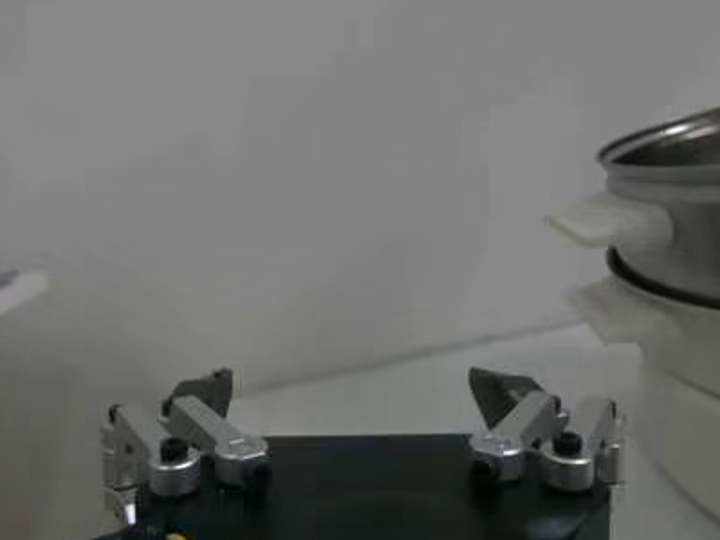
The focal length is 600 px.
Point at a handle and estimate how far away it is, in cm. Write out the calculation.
Position in the image: (607, 219)
Edge pixels: (553, 215), (671, 228)
Apparent size = √((671 − 553)² + (228 − 215)²) = 119 px
Physical size ≈ 7.1 cm
Distance from the camera = focal length × physical size / apparent size = 600 × 7.1 / 119 = 35.8 cm
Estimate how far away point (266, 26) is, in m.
0.629
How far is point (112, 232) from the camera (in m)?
0.685
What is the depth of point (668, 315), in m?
0.324
